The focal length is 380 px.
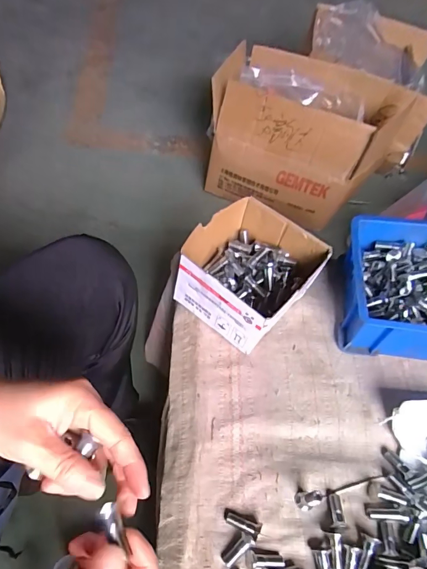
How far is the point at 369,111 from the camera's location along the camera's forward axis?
3.930ft

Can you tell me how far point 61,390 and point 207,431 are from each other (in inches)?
9.40

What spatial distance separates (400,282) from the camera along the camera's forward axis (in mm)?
535

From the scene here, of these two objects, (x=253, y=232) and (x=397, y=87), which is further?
(x=397, y=87)

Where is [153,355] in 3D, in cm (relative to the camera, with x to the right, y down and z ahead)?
(-12.3, 15.0, 72.9)

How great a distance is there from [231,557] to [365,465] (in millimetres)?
194

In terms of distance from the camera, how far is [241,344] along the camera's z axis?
0.484 metres

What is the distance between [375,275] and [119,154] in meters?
0.974

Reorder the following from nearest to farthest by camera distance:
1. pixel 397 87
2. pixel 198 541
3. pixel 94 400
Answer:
pixel 94 400 → pixel 198 541 → pixel 397 87

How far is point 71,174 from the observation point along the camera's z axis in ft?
3.960

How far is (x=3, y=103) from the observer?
128.2 centimetres

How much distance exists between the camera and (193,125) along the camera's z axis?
144.1 cm

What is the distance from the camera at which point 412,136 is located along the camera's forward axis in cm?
123.9

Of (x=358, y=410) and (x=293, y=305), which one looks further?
(x=293, y=305)

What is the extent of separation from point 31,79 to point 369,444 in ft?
5.249

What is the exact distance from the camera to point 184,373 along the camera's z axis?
460mm

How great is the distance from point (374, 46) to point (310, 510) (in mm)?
1119

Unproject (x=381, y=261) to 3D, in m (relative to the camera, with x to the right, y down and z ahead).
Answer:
(0.218, -0.015, 0.573)

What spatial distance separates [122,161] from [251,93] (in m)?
0.450

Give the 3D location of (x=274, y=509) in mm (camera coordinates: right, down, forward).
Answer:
(64, 242, 371)

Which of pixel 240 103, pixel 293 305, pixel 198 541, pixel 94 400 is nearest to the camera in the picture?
pixel 94 400

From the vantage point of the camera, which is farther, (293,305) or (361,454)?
(293,305)

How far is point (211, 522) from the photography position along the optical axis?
1.143ft
